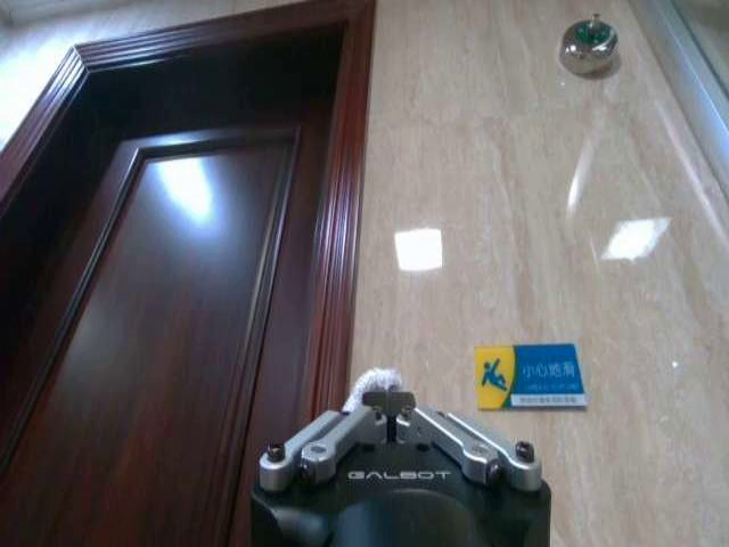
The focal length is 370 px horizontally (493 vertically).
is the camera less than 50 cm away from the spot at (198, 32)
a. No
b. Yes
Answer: a.
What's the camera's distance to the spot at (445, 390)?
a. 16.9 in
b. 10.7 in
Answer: a.
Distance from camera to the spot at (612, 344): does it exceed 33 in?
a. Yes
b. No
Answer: b.
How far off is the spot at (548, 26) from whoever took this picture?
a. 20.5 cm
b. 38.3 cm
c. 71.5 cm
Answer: c.
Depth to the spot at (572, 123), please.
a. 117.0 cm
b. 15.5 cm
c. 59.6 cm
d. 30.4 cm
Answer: c.
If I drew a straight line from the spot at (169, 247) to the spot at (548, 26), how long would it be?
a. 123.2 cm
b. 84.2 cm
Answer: b.
